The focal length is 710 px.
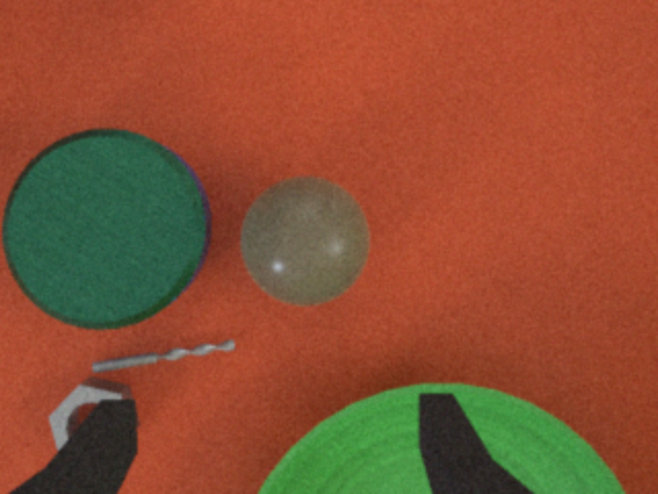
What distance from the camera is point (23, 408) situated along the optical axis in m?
0.334

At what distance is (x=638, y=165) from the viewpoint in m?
0.343

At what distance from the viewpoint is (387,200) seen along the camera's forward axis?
0.338 m

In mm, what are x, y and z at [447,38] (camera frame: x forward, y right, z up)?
(335, 57, 102)

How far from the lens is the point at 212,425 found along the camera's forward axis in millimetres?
339

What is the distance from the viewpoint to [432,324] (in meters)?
0.342

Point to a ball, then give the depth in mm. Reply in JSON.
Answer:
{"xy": [305, 241], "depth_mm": 281}

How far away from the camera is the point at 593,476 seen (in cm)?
31.9

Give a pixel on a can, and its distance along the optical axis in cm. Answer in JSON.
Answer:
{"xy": [105, 229], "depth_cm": 29.7}

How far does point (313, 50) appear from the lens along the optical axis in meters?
0.331

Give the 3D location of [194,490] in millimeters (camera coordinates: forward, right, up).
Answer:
(340, -62, -109)

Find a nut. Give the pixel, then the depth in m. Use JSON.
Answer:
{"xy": [83, 394], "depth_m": 0.318}

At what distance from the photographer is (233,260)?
335 mm
